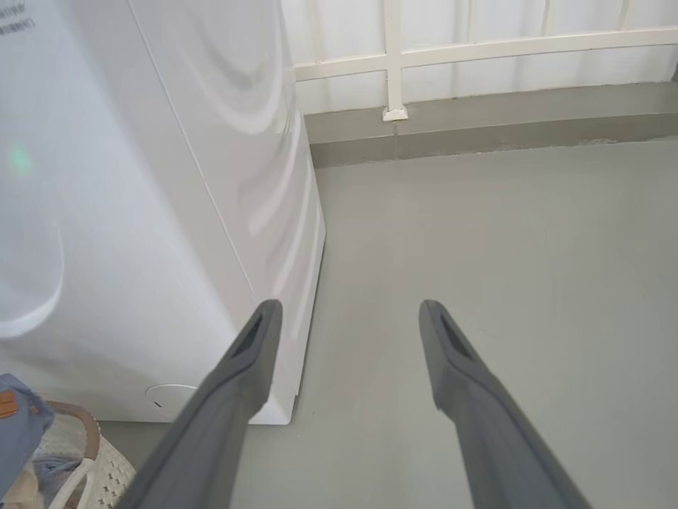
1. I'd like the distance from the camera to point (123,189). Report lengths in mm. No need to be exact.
approx. 202 millimeters
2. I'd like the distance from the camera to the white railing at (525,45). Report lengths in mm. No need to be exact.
approx. 810 millimeters
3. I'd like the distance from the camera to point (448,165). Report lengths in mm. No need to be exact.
approx. 882 millimeters
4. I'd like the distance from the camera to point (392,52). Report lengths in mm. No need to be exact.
approx. 850 millimeters
